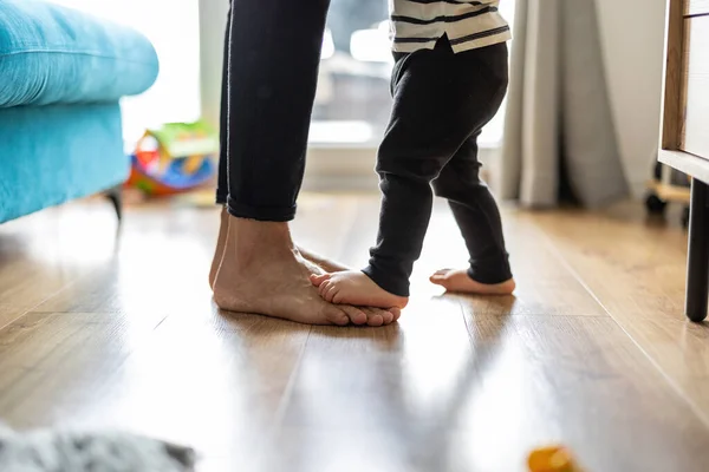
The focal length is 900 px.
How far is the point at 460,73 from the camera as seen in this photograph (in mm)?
1193

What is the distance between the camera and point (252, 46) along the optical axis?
1166mm

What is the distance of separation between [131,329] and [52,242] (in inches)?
31.5

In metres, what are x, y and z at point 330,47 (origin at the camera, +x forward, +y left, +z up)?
(2.97, 0.08, 0.62)

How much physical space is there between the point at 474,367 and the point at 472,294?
40cm

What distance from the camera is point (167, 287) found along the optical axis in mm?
1470

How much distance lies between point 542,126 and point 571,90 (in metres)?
0.13

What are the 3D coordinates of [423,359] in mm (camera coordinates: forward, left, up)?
(1063, -82, -146)

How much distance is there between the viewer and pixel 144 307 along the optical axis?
1326 millimetres

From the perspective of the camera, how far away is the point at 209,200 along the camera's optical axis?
8.29 ft

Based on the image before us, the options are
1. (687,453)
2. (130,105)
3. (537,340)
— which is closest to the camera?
(687,453)

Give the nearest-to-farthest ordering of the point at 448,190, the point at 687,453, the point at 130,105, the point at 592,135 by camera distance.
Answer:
1. the point at 687,453
2. the point at 448,190
3. the point at 592,135
4. the point at 130,105

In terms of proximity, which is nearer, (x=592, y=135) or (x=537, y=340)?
(x=537, y=340)

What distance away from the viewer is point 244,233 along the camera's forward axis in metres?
1.24

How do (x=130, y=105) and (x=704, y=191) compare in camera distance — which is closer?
(x=704, y=191)

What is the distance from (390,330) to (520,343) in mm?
173

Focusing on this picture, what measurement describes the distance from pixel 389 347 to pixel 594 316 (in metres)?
0.35

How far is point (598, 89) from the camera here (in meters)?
2.44

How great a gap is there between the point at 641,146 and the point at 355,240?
1.19m

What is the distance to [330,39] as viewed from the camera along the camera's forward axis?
9.71 ft

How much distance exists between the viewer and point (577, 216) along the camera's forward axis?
7.63 feet

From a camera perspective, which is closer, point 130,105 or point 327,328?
point 327,328

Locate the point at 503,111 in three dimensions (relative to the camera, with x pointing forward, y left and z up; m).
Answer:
(2.58, -0.43, 0.36)
